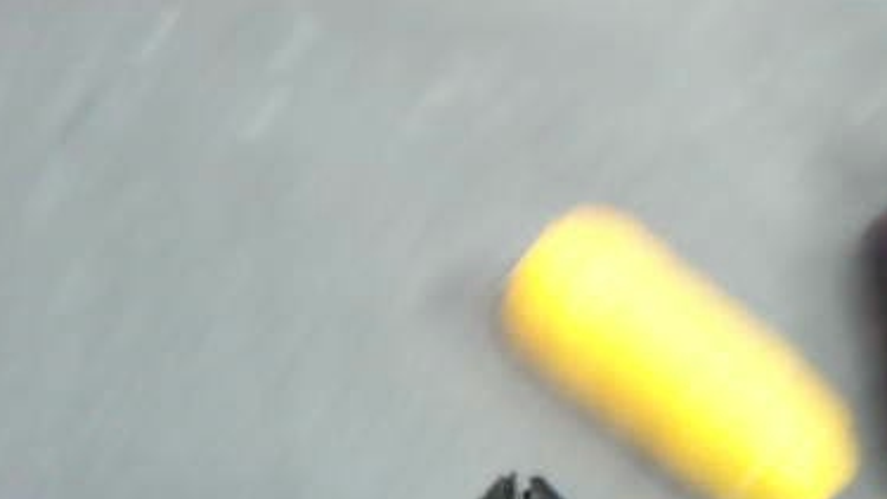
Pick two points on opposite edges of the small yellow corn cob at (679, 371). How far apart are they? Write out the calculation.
Physical size ≈ 12.9 cm
Endpoints: (528, 250), (835, 495)
Size in the image = √((835 − 528)² + (495 − 250)²) = 393 px
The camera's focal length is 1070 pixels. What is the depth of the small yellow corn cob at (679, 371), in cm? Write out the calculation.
Distance = focal length × physical size / size in the image = 1070 × 12.9 / 393 = 35.1 cm
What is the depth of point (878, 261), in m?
0.464
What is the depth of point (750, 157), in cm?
53.7
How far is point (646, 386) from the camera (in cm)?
34.4
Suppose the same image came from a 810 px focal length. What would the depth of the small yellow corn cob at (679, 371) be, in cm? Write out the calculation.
Distance = focal length × physical size / size in the image = 810 × 12.9 / 393 = 26.6 cm
